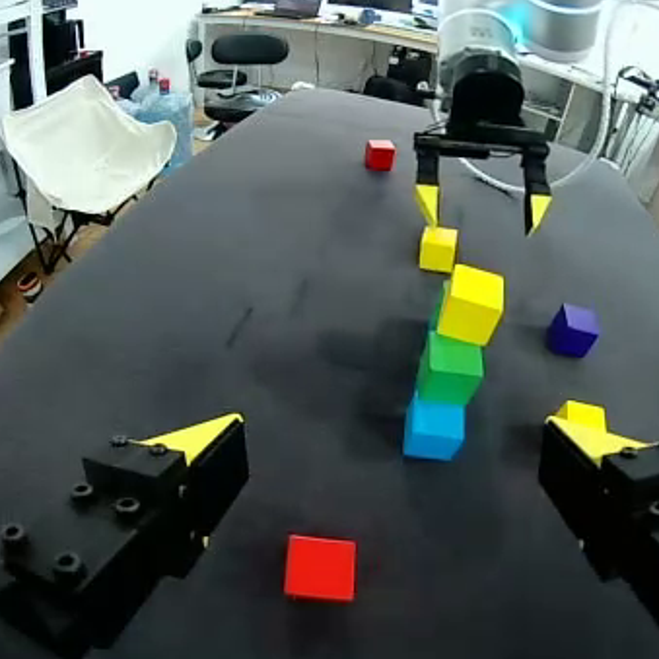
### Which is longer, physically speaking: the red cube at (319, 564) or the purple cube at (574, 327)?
purple cube

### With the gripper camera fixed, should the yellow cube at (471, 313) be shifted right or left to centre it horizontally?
left

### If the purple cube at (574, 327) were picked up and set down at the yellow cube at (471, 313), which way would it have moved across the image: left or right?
left

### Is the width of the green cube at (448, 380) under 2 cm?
no

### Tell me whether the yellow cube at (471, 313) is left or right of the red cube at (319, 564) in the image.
right

